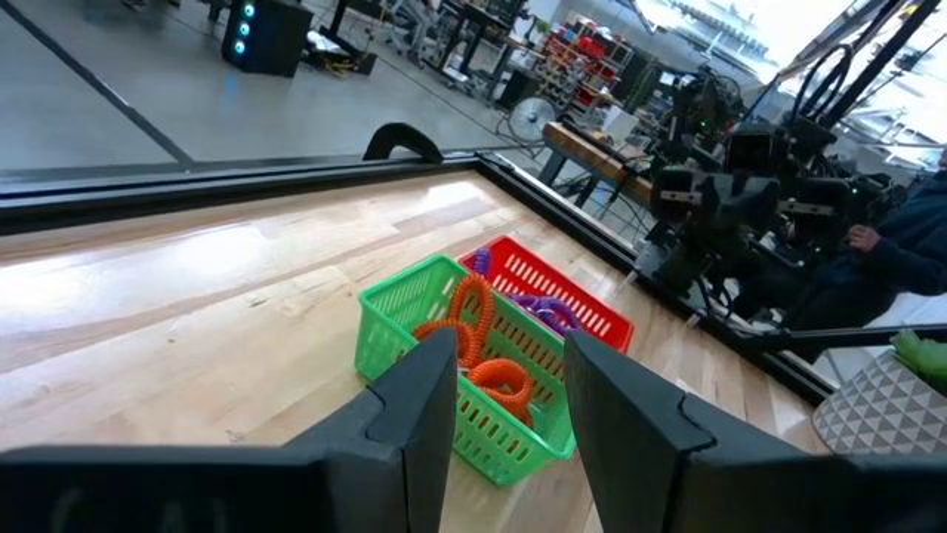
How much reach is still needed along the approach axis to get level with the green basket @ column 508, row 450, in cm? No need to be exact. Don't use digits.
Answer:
Twelve centimetres
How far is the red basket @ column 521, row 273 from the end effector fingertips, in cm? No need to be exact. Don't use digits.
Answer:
Thirty-five centimetres
